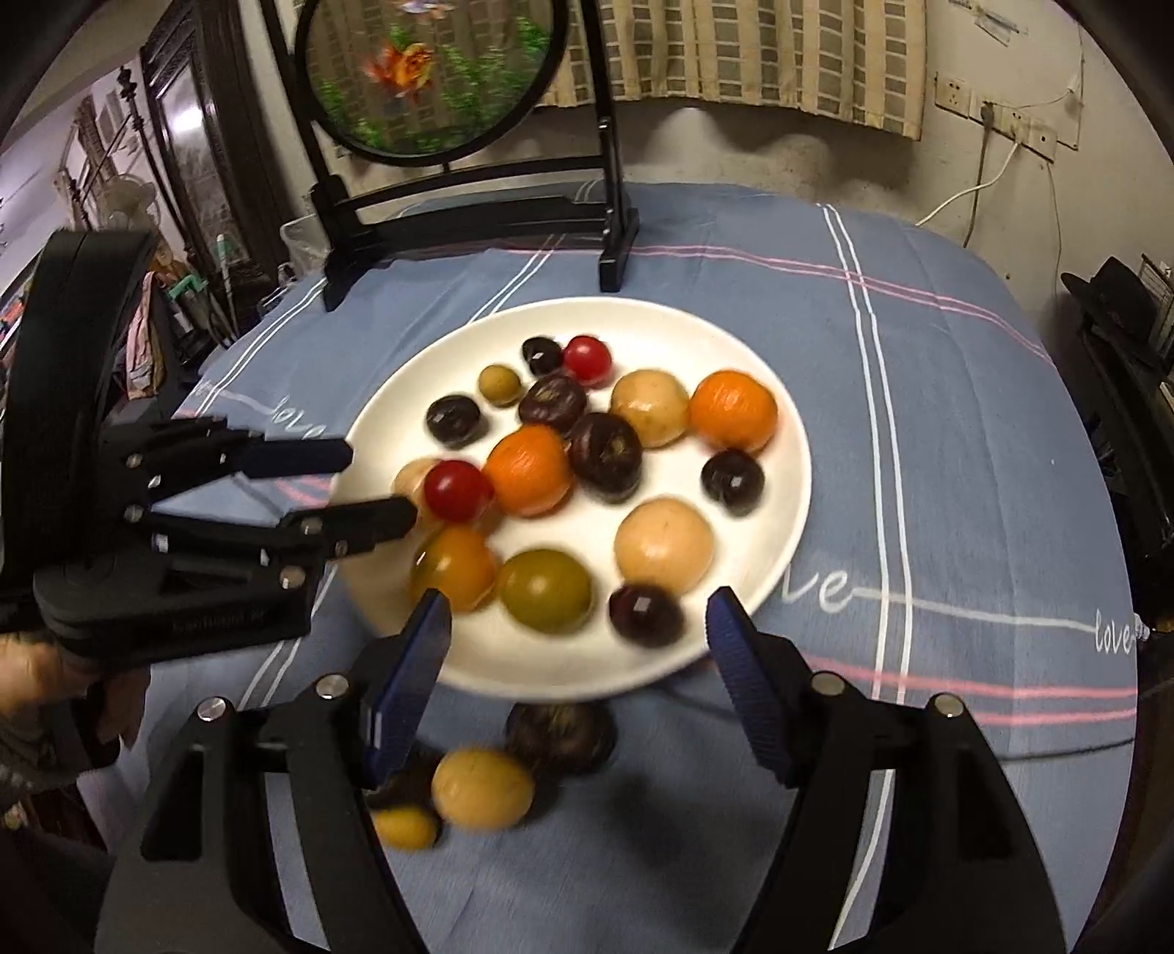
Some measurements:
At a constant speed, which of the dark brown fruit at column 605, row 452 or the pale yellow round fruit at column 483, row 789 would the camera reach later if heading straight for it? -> the dark brown fruit
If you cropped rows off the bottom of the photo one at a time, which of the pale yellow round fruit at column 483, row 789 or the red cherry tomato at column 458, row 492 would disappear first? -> the pale yellow round fruit
